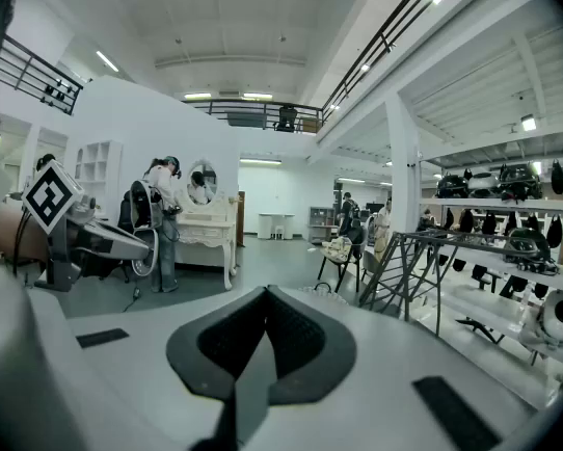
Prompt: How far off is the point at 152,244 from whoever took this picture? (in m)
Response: 1.22

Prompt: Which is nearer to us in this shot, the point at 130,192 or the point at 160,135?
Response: point at 130,192

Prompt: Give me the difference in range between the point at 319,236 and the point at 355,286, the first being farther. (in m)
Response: 3.04

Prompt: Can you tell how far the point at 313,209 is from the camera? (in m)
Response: 5.00

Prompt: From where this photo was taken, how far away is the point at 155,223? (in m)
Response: 1.21

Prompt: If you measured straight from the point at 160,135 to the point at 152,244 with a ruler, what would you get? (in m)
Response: 1.59

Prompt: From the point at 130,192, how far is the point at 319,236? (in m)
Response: 4.82

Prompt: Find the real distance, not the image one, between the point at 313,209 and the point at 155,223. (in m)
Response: 4.41

